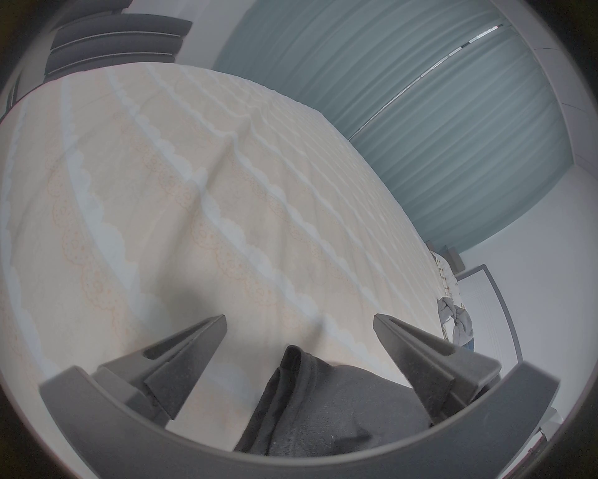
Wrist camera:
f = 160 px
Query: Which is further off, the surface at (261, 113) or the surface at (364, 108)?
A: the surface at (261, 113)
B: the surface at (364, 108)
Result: B: the surface at (364, 108)
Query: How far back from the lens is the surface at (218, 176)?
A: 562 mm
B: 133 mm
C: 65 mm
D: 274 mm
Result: B: 133 mm
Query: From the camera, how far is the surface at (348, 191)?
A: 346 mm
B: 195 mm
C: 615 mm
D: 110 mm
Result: A: 346 mm
